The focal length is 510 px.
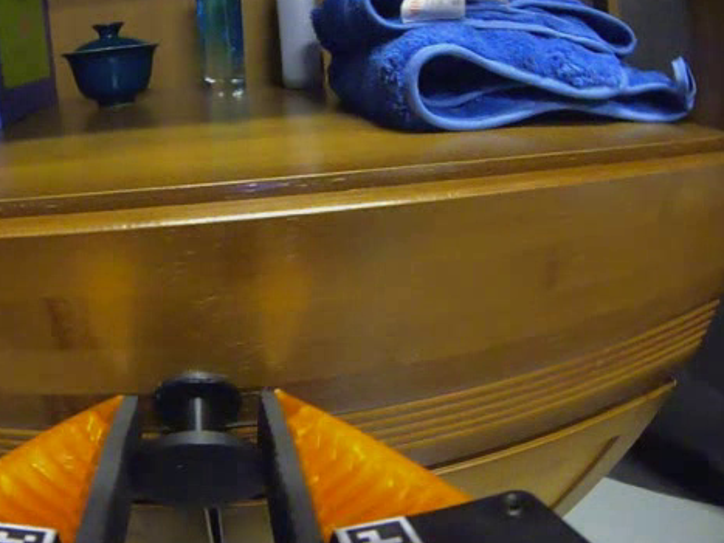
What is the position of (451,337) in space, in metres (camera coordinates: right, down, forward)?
(0.029, 0.024, 0.158)

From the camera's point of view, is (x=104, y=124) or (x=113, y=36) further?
(x=113, y=36)

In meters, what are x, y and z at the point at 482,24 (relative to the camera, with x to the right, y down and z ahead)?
(0.059, -0.112, 0.187)

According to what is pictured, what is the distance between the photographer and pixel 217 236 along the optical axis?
0.387ft

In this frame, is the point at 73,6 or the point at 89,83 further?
the point at 73,6

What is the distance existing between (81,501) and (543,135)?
0.644 ft

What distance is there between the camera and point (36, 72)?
1.011 feet

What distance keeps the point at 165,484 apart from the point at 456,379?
0.097 m

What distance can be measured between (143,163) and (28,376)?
0.085 metres

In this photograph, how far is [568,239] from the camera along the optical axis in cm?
15.6

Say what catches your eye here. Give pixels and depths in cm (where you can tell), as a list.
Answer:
- knob (196, 401): 13.1 cm
- countertop (126, 163)
- drawer (203, 315): 12.7 cm
- towel (498, 59): 18.3 cm

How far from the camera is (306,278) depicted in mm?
132

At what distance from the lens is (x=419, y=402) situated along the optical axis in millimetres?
165

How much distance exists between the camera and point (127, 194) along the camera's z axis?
0.119 meters

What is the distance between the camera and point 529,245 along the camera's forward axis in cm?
15.1

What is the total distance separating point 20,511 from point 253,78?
435mm

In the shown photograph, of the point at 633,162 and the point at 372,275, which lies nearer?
the point at 372,275

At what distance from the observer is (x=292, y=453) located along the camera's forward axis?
11.2cm
